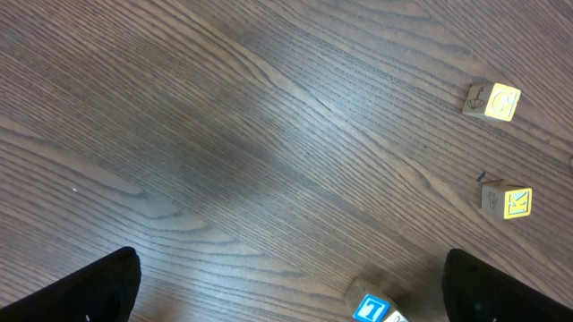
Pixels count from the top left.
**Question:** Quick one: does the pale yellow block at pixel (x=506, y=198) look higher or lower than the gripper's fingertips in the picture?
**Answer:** The pale yellow block at pixel (x=506, y=198) is higher in the picture.

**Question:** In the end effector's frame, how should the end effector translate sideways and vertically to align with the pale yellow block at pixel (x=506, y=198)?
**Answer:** You'd move 22.0 cm right and 8.8 cm down.

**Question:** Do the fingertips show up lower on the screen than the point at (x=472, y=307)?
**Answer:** No.

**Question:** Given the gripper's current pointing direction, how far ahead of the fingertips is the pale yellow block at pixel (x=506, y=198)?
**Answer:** I'd say 17.4 cm.

